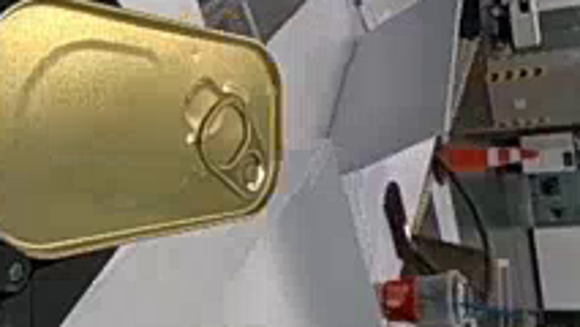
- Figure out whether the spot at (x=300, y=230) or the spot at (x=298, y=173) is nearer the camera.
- The spot at (x=298, y=173) is the nearer one.
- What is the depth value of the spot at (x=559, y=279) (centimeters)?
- Maybe 1079.0 cm.
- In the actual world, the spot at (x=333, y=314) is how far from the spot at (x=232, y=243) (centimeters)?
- approx 23.4 cm
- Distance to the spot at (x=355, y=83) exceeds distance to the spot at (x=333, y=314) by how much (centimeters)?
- Roughly 45.5 cm.
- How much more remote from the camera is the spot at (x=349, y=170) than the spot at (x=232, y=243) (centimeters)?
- Something like 51.0 cm.
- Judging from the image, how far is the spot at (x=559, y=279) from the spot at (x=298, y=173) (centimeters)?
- I get 1179.8 cm.
